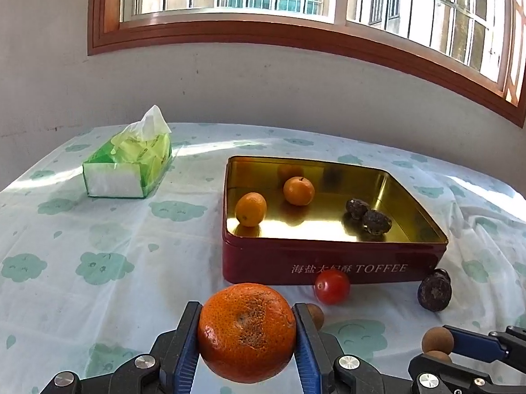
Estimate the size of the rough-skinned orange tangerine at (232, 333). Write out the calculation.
Actual size ≈ 3.7 cm
Opposite edges: (197, 333), (296, 333)
Size in the image = 296 - 197 = 99 px
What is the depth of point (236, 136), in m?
0.568
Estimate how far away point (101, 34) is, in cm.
57.9
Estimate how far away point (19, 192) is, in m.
0.350
